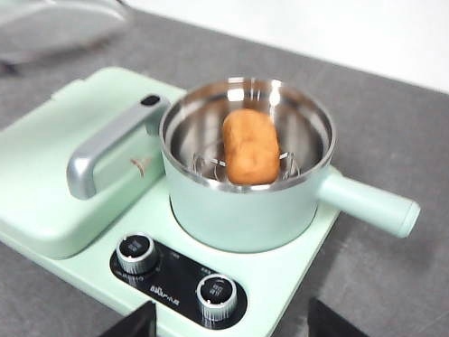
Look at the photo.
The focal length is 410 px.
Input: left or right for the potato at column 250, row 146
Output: That's right.
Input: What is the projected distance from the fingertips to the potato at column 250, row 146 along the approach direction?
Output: About 25.0cm along the axis.
